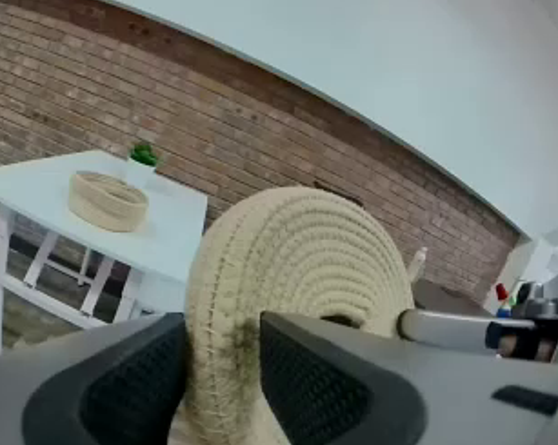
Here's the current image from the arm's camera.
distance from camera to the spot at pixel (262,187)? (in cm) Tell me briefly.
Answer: The estimated depth of the spot at pixel (262,187) from the camera is 139.8 centimetres.
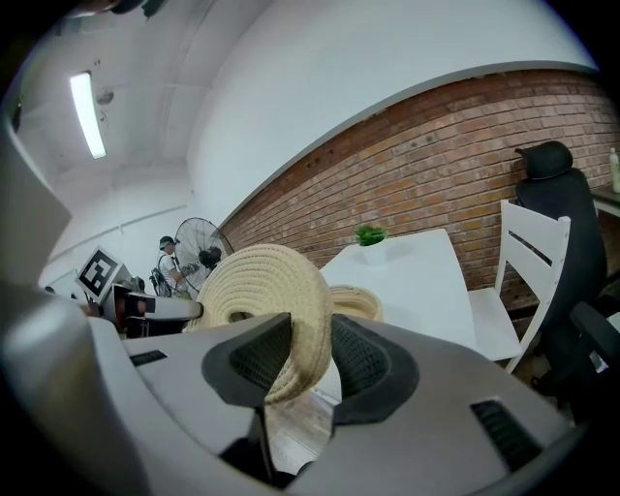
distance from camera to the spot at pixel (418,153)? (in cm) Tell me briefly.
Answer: The estimated depth of the spot at pixel (418,153) from the camera is 57.4 centimetres.
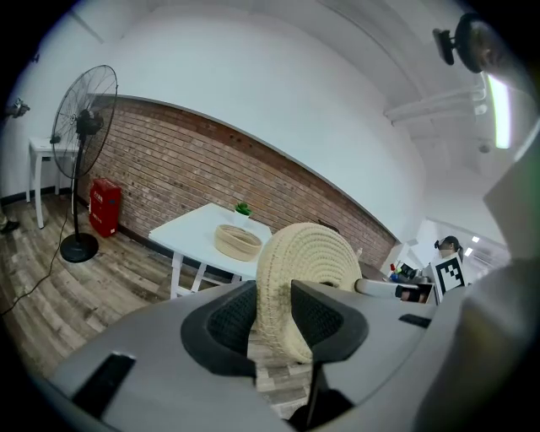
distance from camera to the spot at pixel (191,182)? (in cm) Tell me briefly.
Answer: The estimated depth of the spot at pixel (191,182) from the camera is 103.4 centimetres.
